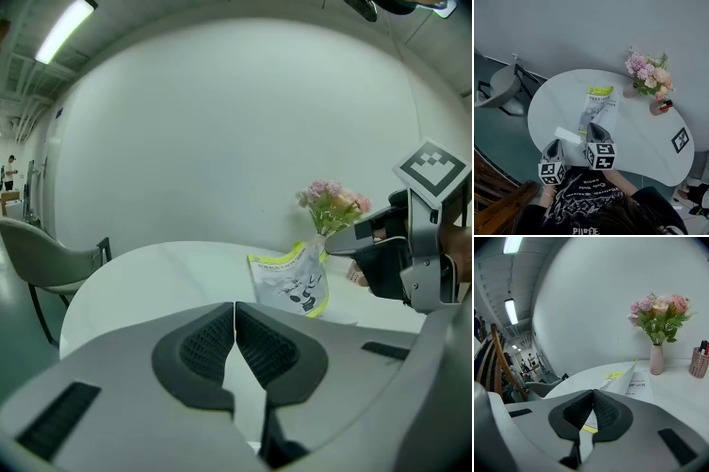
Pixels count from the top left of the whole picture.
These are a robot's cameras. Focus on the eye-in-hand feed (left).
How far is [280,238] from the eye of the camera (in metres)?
0.590

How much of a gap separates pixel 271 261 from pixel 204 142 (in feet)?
1.863

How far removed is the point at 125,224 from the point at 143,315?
0.805m

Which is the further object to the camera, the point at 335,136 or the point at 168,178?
the point at 168,178

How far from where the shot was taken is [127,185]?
67.4 centimetres

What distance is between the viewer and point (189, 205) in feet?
2.068

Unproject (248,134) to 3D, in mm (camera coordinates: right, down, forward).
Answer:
(52, -426, 520)

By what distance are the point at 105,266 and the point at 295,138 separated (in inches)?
28.89

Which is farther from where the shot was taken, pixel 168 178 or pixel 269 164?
pixel 168 178

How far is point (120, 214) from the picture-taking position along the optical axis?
0.725m

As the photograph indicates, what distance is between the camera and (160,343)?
5.3 cm

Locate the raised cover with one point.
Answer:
(292,281)

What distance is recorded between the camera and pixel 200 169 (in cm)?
58.7

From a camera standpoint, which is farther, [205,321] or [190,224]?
[190,224]

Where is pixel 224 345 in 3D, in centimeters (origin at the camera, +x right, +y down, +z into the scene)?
(-0.8, 7.8, 8.8)

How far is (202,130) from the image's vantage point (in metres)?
0.547

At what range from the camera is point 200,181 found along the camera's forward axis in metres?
0.598

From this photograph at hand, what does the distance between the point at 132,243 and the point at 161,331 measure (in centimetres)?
90.0
